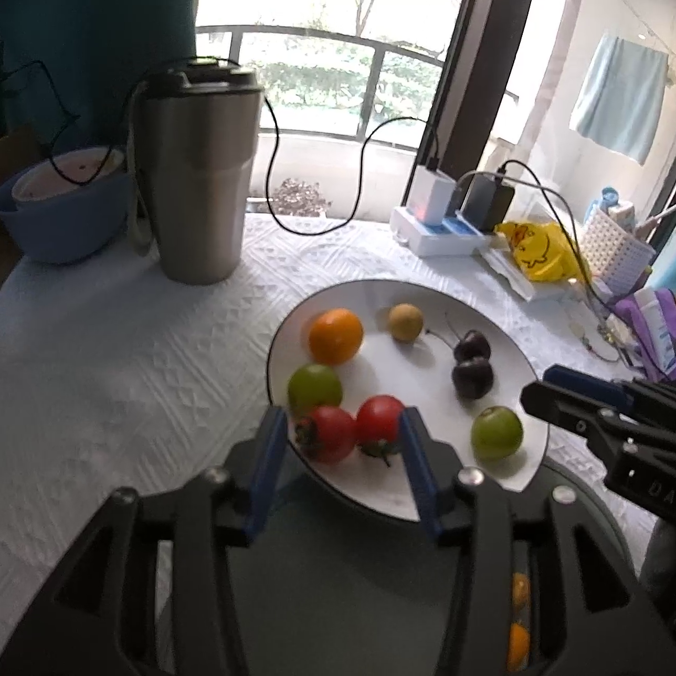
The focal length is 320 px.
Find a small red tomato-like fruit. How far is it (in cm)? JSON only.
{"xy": [326, 433], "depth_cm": 13.8}
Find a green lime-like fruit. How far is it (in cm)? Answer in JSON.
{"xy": [498, 429], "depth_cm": 15.6}
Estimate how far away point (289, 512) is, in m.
0.139
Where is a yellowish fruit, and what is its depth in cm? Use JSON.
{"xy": [404, 317], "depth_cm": 21.7}
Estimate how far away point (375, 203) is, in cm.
181.9
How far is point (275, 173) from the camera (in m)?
1.502
